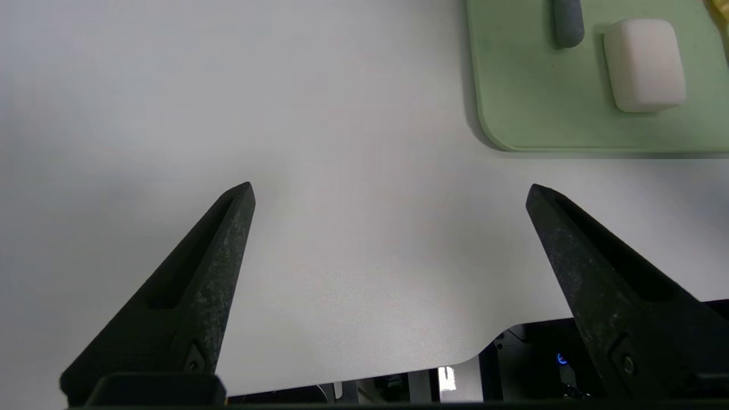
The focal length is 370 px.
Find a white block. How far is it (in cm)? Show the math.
Location: (641, 43)
Edge pixels: (609, 71), (680, 57)
Apparent size = sqrt((680 - 609)^2 + (71 - 57)^2) = 72 px
Actual size ≈ 6.3 cm
Depth = focal length * actual size / apparent size = 370 * 6.3 / 72 = 32.4 cm
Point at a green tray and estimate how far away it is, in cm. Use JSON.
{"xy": [548, 110], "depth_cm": 33.1}
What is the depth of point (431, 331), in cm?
28.1
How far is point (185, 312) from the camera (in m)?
0.073
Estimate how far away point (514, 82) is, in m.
0.328
